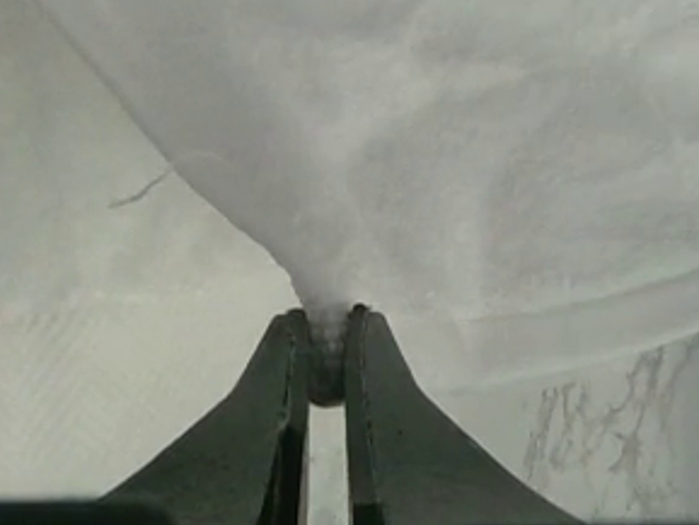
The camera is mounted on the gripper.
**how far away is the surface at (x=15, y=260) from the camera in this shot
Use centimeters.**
Its depth is about 29cm.

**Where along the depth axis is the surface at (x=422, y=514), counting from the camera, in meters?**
I'd estimate 0.07m.

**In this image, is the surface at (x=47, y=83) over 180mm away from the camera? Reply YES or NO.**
YES

